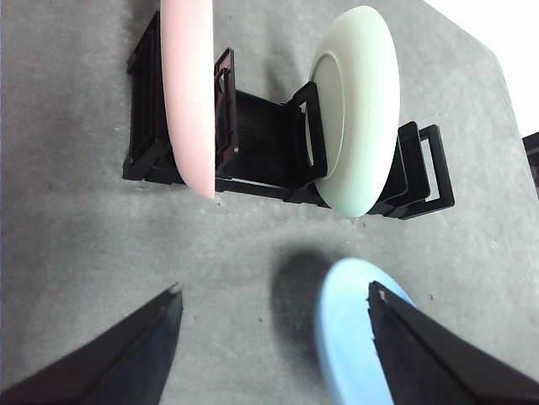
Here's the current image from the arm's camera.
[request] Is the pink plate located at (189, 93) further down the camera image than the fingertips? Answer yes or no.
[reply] no
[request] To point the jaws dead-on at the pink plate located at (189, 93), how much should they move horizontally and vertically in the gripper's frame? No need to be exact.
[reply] left: 0.05 metres; up: 0.05 metres
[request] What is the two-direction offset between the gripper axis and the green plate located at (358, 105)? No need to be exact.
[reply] right: 0.06 metres; up: 0.04 metres
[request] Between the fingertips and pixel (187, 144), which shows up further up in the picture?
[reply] pixel (187, 144)
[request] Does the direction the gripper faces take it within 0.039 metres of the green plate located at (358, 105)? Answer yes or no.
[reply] no
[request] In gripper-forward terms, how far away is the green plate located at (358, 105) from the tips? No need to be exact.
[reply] 0.21 metres
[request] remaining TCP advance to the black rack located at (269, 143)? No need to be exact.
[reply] 0.33 metres
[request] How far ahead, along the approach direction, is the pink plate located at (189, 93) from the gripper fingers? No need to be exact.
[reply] 0.12 metres
